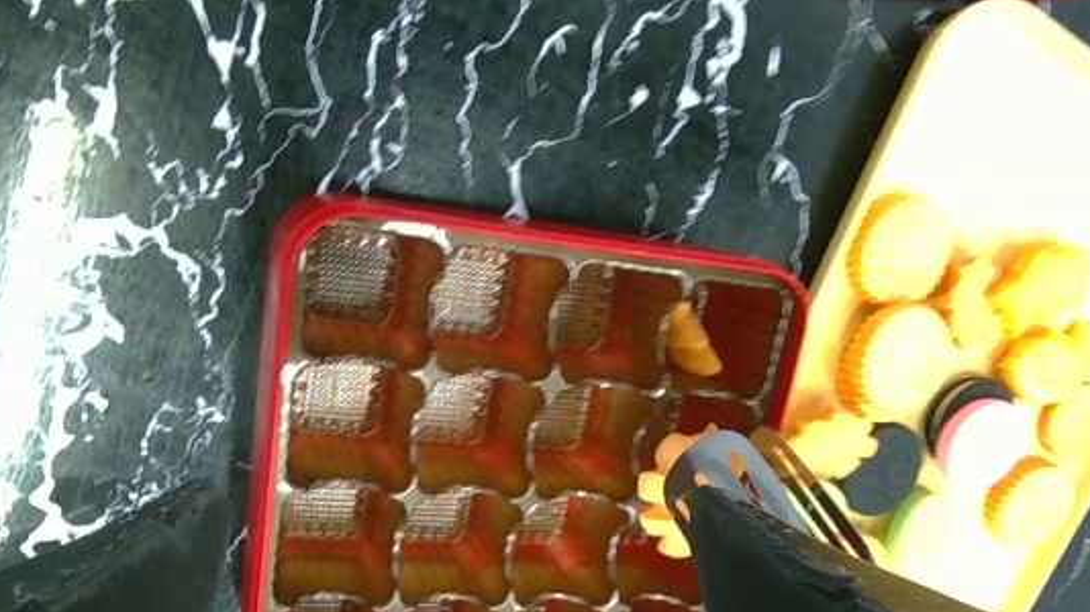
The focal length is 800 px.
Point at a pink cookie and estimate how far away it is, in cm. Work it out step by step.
Location: (984, 439)
Edge pixels: (948, 476), (1015, 408)
Size in the image = sqrt((1015 - 948)^2 + (476 - 408)^2) = 95 px
Real size ≈ 4.5 cm
Distance from the camera = focal length * real size / size in the image = 800 * 4.5 / 95 = 37.9 cm
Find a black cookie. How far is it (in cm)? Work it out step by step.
Location: (884, 480)
Edge pixels: (859, 511), (910, 432)
Size in the image = sqrt((910 - 859)^2 + (511 - 432)^2) = 94 px
Real size ≈ 4.3 cm
Distance from the camera = focal length * real size / size in the image = 800 * 4.3 / 94 = 36.6 cm
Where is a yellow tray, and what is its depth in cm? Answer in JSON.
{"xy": [1003, 133], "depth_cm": 34.6}
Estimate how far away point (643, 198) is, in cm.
31.2
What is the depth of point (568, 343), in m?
0.316
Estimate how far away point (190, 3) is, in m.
0.250
